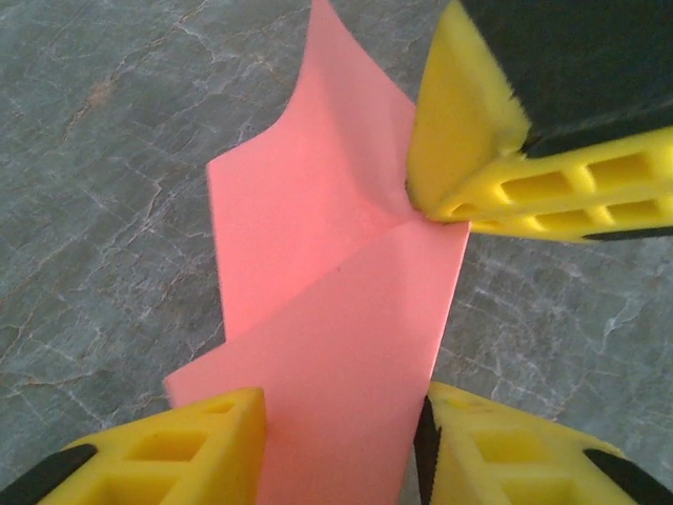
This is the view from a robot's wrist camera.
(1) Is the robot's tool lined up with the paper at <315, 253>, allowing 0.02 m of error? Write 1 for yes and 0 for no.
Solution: 1
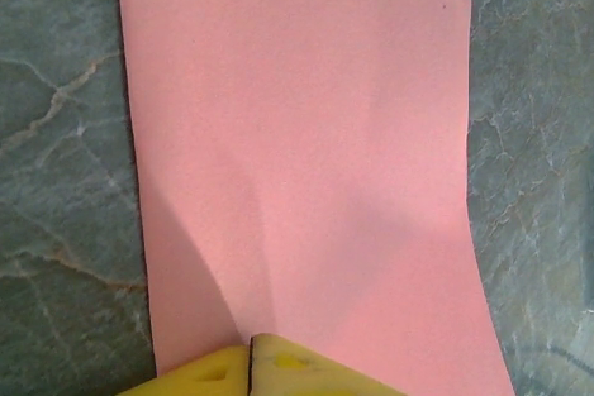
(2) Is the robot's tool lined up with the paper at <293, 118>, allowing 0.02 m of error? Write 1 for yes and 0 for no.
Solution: 0
